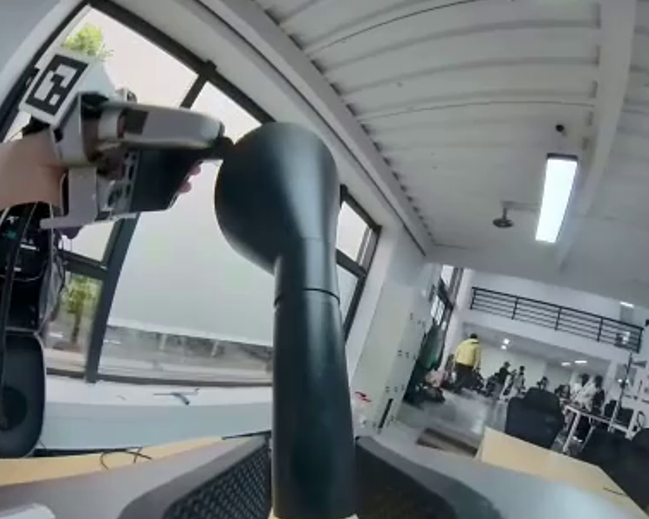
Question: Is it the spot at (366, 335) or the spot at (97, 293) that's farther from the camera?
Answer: The spot at (366, 335).

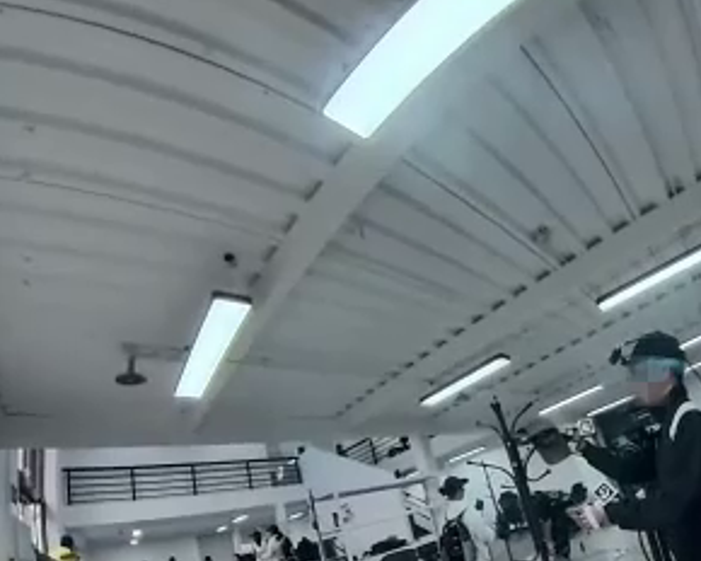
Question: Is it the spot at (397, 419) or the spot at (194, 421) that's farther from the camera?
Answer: The spot at (397, 419).

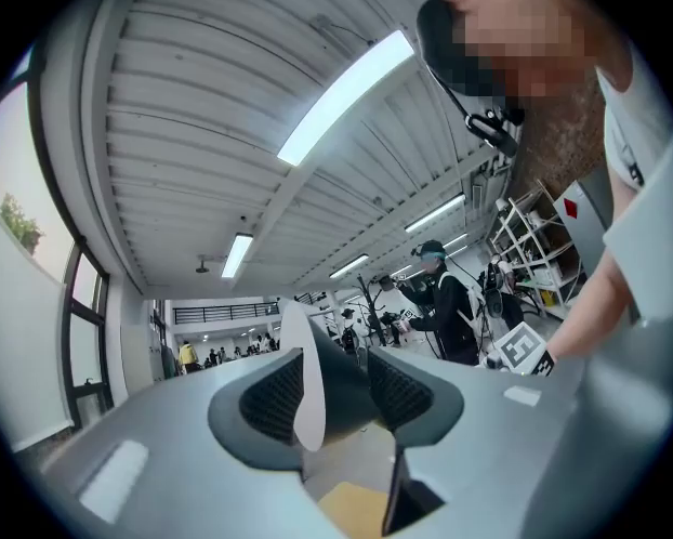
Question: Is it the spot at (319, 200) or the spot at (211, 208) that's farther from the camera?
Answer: The spot at (319, 200).

